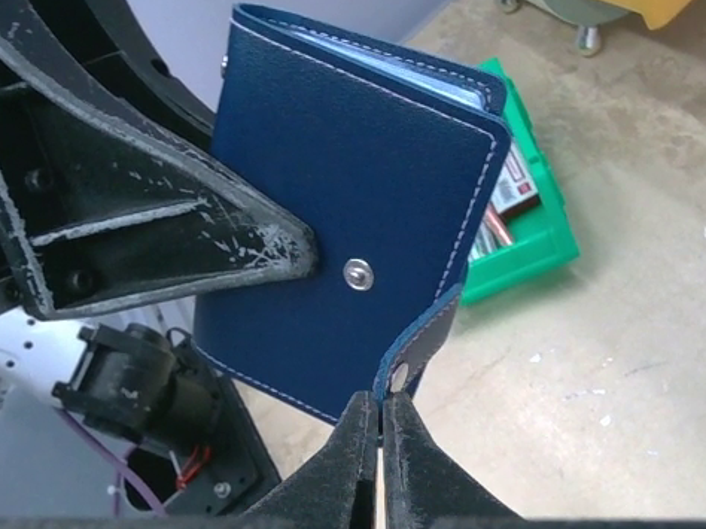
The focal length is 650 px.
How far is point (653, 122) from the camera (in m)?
0.524
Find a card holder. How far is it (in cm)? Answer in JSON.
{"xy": [359, 131], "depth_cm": 15.5}
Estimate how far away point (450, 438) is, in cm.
49.1
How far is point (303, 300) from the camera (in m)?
0.182
